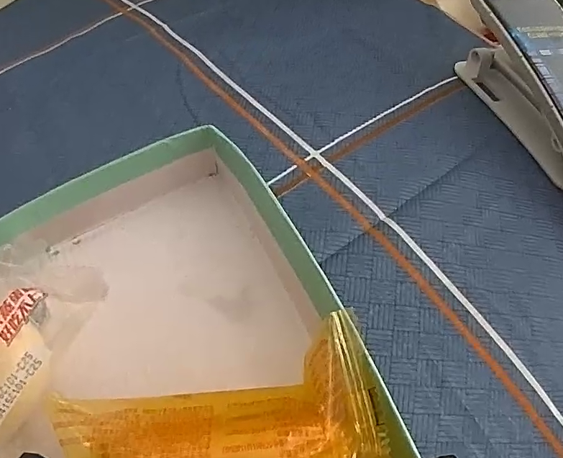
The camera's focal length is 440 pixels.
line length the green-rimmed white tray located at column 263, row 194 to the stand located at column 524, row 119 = 179 millimetres
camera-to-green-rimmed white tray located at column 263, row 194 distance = 172 millimetres
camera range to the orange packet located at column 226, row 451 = 99 millimetres
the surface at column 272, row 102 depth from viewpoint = 241 millimetres
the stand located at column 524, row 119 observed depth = 238 millimetres
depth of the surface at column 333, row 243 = 191 millimetres
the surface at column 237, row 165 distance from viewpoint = 184 millimetres
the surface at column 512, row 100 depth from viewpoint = 246 millimetres
